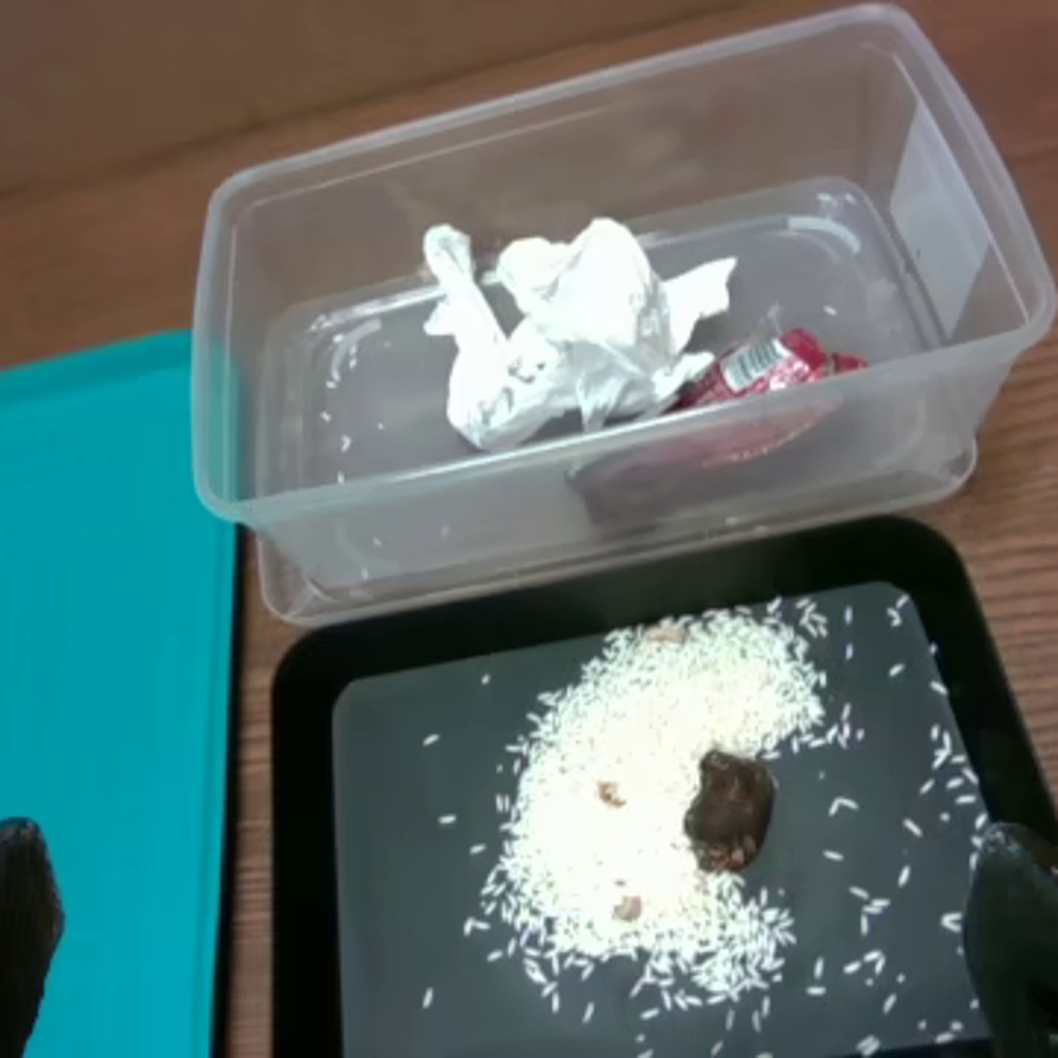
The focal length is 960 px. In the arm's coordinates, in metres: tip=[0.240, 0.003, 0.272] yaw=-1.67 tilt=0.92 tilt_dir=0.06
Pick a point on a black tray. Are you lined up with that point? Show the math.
Black tray: pixel (883, 553)
Going straight down, the gripper lands at: (662, 974)
Offset right in the picture: about 0.097 m
Offset up in the picture: about 0.151 m
Picture right, in the arm's axes = (cos(yaw), sin(yaw)) = (cos(-1.67), sin(-1.67)) = (-0.099, -0.995)
Picture up, in the arm's axes = (-sin(yaw), cos(yaw)) = (0.995, -0.099)
Move = offset right * picture right + offset up * picture up = 0.097 * (-0.099, -0.995) + 0.151 * (0.995, -0.099) = (0.141, -0.111) m
Target = tip + move = (0.240, 0.003) + (0.141, -0.111) = (0.381, -0.108) m
Length of the move = sqrt(0.141^2 + (-0.111)^2) = 0.179 m
Lined up (within 0.02 m)? 0.179 >= 0.02, so no
